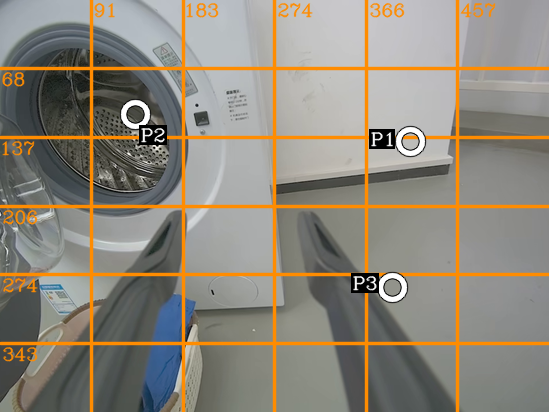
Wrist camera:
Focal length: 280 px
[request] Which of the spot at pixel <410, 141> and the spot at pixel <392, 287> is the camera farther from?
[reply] Between the spot at pixel <410, 141> and the spot at pixel <392, 287>, the object deeper in the scene is the spot at pixel <410, 141>.
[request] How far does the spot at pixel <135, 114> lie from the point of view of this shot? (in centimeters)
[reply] The picture puts the spot at pixel <135, 114> at a depth of 80.1 cm.
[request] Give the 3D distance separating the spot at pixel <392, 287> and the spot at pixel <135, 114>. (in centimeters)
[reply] distance from the spot at pixel <392, 287> to the spot at pixel <135, 114> is roughly 85.3 cm
